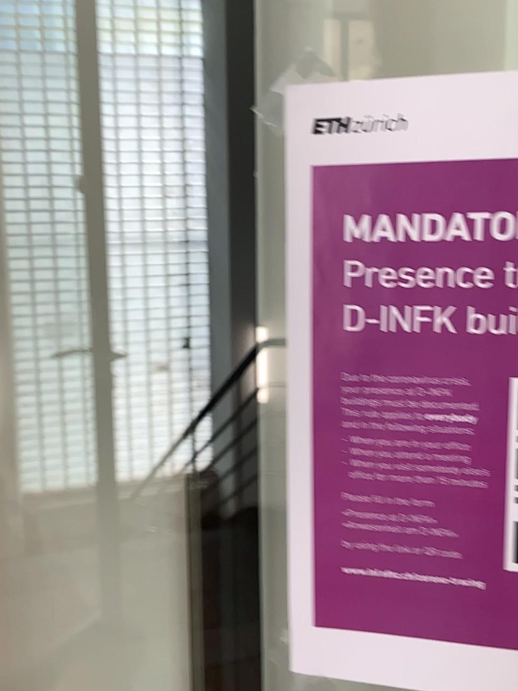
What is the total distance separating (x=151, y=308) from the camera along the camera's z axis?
3.58ft

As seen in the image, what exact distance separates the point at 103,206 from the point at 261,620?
56 cm

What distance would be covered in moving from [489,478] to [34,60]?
1088mm

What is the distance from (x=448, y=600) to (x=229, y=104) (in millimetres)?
561

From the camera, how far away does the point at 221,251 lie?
0.88 meters

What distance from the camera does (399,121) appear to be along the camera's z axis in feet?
1.29

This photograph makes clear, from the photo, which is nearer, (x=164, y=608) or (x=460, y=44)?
(x=460, y=44)

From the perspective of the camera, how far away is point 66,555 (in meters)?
1.39

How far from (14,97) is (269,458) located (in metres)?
0.76

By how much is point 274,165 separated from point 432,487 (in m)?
0.52

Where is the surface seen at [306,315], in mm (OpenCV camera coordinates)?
(24, -15, 439)

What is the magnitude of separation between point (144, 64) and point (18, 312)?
53 cm

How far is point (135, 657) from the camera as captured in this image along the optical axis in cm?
125

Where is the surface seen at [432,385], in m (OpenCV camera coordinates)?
(0.08, 0.02, 0.41)

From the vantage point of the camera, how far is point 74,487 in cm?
134

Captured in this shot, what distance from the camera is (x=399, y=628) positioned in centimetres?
44

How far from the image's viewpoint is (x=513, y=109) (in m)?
0.38

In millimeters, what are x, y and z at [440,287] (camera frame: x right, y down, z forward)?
(83, -27, 403)

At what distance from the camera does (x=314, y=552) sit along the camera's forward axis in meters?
0.45
